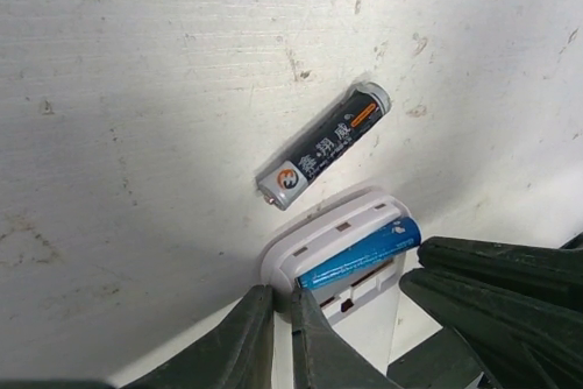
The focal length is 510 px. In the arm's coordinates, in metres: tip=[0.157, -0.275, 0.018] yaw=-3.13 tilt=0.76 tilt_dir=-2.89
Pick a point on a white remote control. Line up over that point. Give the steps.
White remote control: at (338, 214)
Going straight down, the gripper lands at: (260, 276)
Error right in the picture ≈ 0.027 m
Error up in the picture ≈ 0.014 m
Picture right, in the arm's axes = (cos(yaw), sin(yaw)) = (cos(-3.13), sin(-3.13)) = (-1.000, -0.012)
Picture up, in the arm's axes = (-sin(yaw), cos(yaw)) = (0.012, -1.000)
Move = error right * picture right + error up * picture up = 0.027 * (-1.000, -0.012) + 0.014 * (0.012, -1.000) = (-0.027, -0.014) m
Goal = tip + move = (0.157, -0.275) + (-0.027, -0.014) = (0.130, -0.289) m
Distance to move = sqrt((-0.027)^2 + (-0.014)^2) = 0.030 m
Lined up before the move (within 0.02 m)? 0.030 >= 0.02, so no
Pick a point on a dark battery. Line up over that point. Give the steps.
Dark battery: at (325, 145)
Going straight down, the gripper lands at: (260, 276)
Error right in the picture ≈ 0.018 m
Error up in the picture ≈ 0.044 m
Picture right, in the arm's axes = (cos(yaw), sin(yaw)) = (cos(-3.13), sin(-3.13)) = (-1.000, -0.012)
Picture up, in the arm's axes = (-sin(yaw), cos(yaw)) = (0.012, -1.000)
Move = error right * picture right + error up * picture up = 0.018 * (-1.000, -0.012) + 0.044 * (0.012, -1.000) = (-0.017, -0.044) m
Goal = tip + move = (0.157, -0.275) + (-0.017, -0.044) = (0.140, -0.319) m
Distance to move = sqrt((-0.017)^2 + (-0.044)^2) = 0.047 m
Lined up before the move (within 0.02 m)? 0.047 >= 0.02, so no
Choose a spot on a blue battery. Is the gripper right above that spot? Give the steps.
Blue battery: at (358, 253)
Going straight down, the gripper lands at: (260, 276)
Error right in the picture ≈ 0.027 m
Error up in the picture ≈ 0.005 m
Picture right, in the arm's axes = (cos(yaw), sin(yaw)) = (cos(-3.13), sin(-3.13)) = (-1.000, -0.012)
Picture up, in the arm's axes = (-sin(yaw), cos(yaw)) = (0.012, -1.000)
Move = error right * picture right + error up * picture up = 0.027 * (-1.000, -0.012) + 0.005 * (0.012, -1.000) = (-0.027, -0.005) m
Goal = tip + move = (0.157, -0.275) + (-0.027, -0.005) = (0.130, -0.280) m
Distance to move = sqrt((-0.027)^2 + (-0.005)^2) = 0.027 m
Lined up (within 0.02 m)? 0.027 >= 0.02, so no
